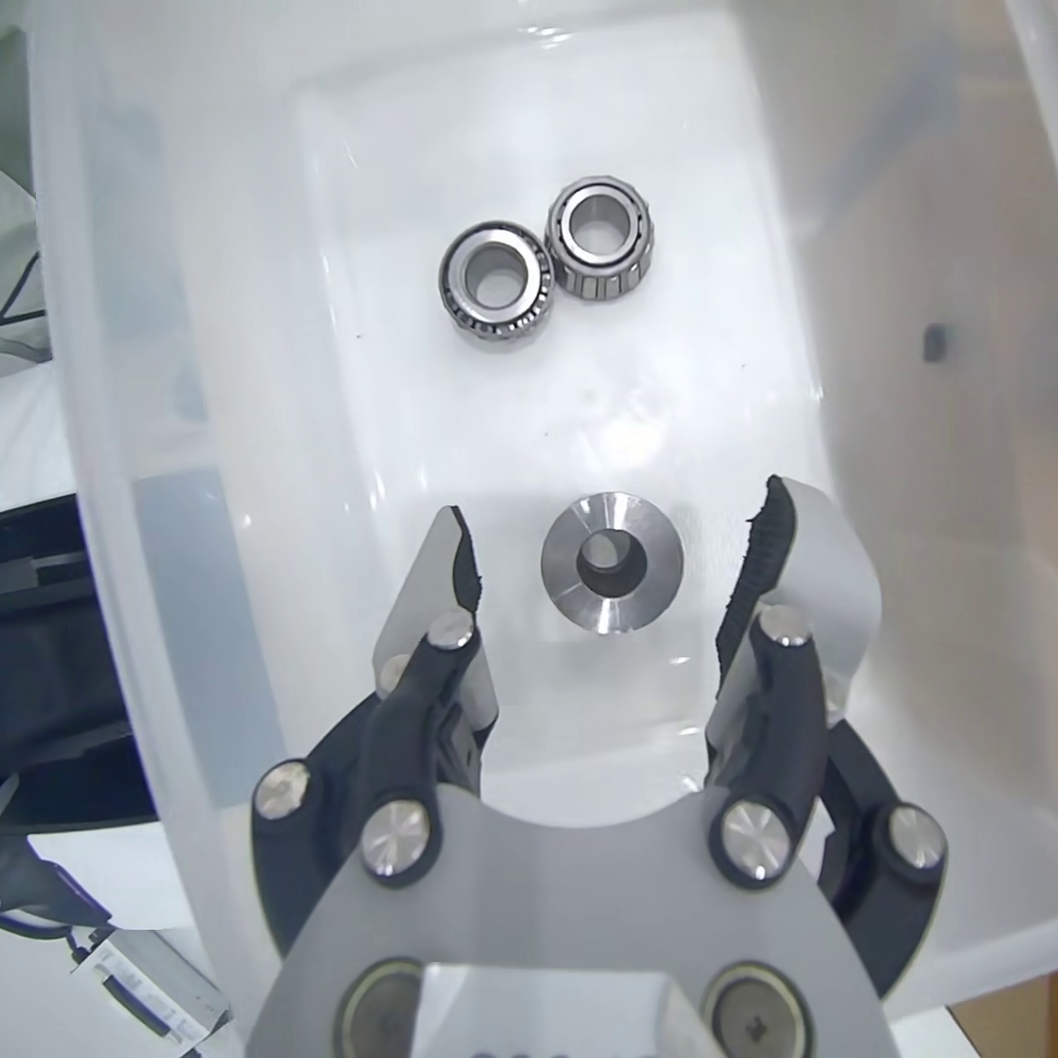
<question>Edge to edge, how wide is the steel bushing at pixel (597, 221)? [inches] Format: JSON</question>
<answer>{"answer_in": 1.4}</answer>
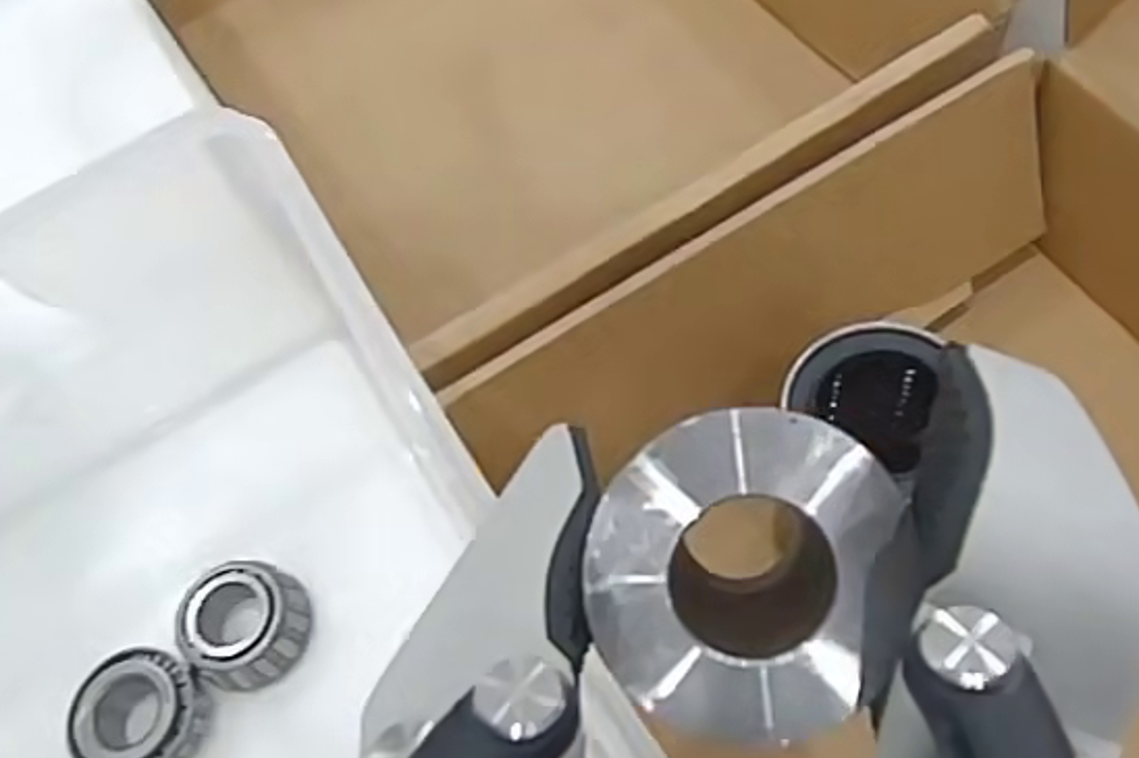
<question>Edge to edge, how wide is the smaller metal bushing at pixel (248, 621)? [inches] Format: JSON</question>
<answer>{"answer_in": 1.5}</answer>
